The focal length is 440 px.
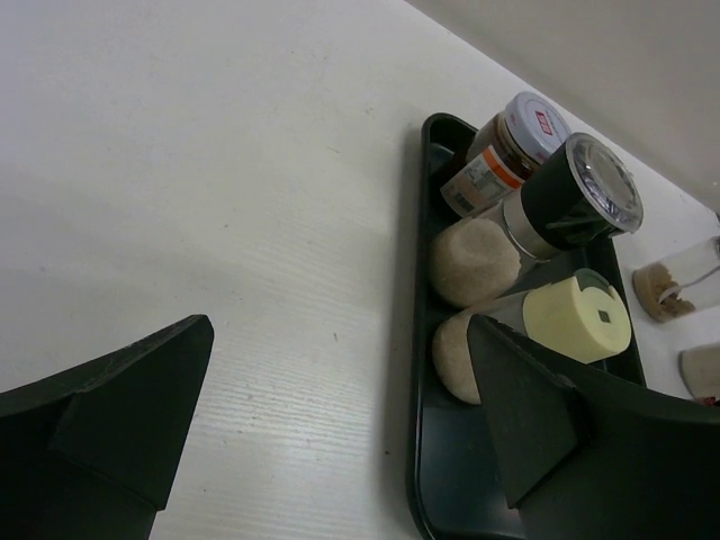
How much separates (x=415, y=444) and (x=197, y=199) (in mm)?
188

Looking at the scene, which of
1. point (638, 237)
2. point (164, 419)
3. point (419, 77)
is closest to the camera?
point (164, 419)

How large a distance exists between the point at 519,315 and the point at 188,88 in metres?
0.255

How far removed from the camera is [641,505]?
6.4 cm

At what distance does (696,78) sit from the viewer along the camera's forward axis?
558 millimetres

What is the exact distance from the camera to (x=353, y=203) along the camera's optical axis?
0.322m

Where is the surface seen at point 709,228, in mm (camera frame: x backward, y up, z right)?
(-685, 75, 565)

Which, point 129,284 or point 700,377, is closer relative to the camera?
point 129,284

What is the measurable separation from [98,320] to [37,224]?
0.056 metres

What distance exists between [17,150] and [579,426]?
0.887 feet

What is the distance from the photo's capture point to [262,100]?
0.319 meters

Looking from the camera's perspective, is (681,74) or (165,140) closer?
(165,140)

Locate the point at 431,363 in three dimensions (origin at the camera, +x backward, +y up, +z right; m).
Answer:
(-0.294, -0.059, 0.053)

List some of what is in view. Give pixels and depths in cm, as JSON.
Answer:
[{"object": "black-capped bottle", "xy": [576, 195], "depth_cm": 22.5}, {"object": "yellow-capped bottle", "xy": [574, 321], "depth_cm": 21.8}, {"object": "jar", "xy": [506, 140], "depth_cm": 31.0}]

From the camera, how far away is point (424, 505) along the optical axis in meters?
0.249

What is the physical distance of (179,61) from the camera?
296mm

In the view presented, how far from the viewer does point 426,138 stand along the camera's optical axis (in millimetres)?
358

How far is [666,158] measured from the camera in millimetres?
667
